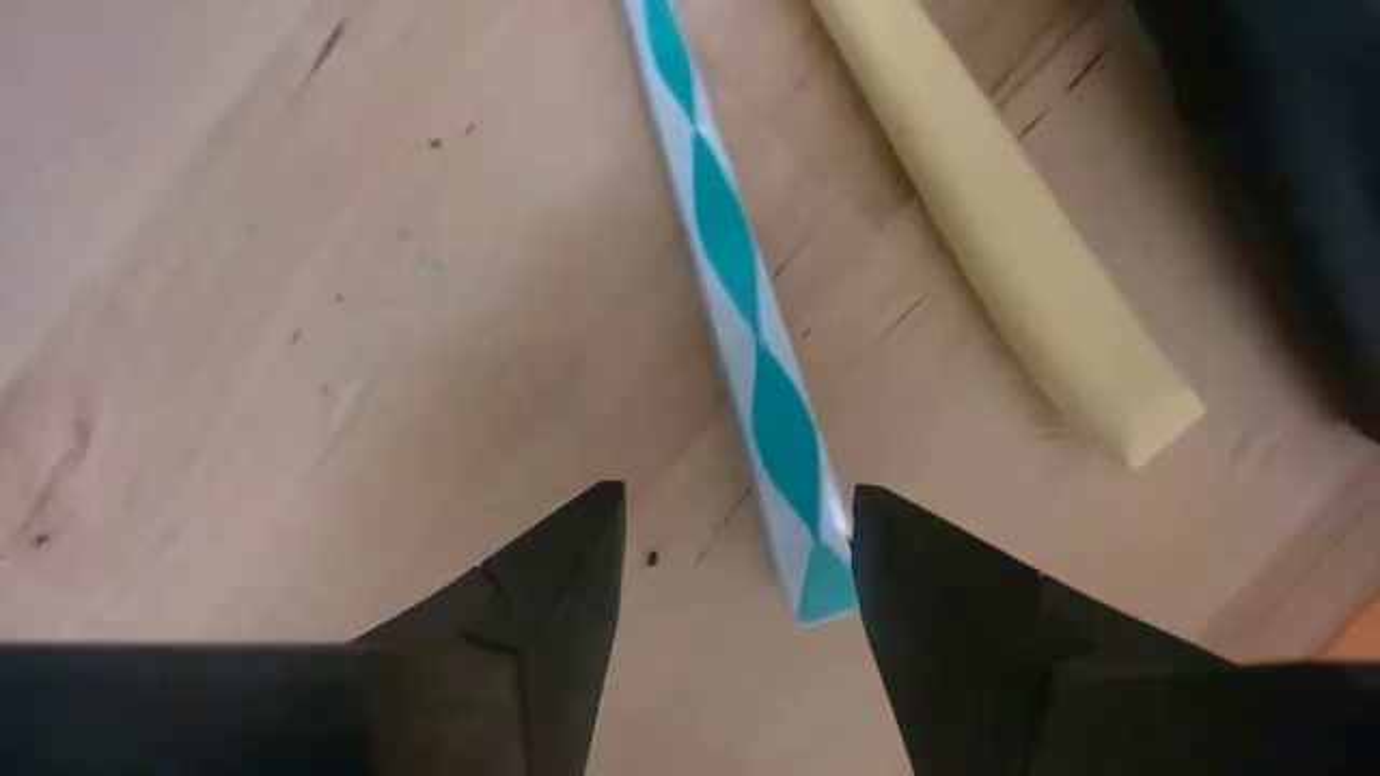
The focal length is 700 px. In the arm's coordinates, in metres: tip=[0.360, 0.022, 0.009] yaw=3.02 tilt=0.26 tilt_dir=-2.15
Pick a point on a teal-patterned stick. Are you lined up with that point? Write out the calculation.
Teal-patterned stick: at (792, 473)
Spot straight below the gripper: (729, 482)
Error right in the image ≈ 0.009 m
Error up in the image ≈ 0.004 m
Image right, in the arm's axes = (cos(yaw), sin(yaw)) = (cos(3.02), sin(3.02)) = (-0.993, 0.121)
Image up, in the arm's axes = (-sin(yaw), cos(yaw)) = (-0.121, -0.993)
Move = error right × image right + error up × image up = 0.009 × (-0.993, 0.121) + 0.004 × (-0.121, -0.993) = (-0.009, -0.003) m
New position = tip + move = (0.360, 0.022) + (-0.009, -0.003) = (0.351, 0.019) m
Length of the move = √((-0.009)² + (-0.003)²) = 0.009 m
Lined up (within 0.02 m)? 0.009 < 0.02, so yes
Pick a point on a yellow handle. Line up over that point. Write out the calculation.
Yellow handle: at (1070, 330)
Spot straight below the gripper: (729, 482)
Error right in the image ≈ 0.058 m
Error up in the image ≈ 0.027 m
Image right, in the arm's axes = (cos(yaw), sin(yaw)) = (cos(3.02), sin(3.02)) = (-0.993, 0.121)
Image up, in the arm's axes = (-sin(yaw), cos(yaw)) = (-0.121, -0.993)
Move = error right × image right + error up × image up = 0.058 × (-0.993, 0.121) + 0.027 × (-0.121, -0.993) = (-0.061, -0.020) m
New position = tip + move = (0.360, 0.022) + (-0.061, -0.020) = (0.299, 0.002) m
Length of the move = √((-0.061)² + (-0.020)²) = 0.064 m
Lined up to begin with (within 0.02 m)? 0.064 ≥ 0.02, so no
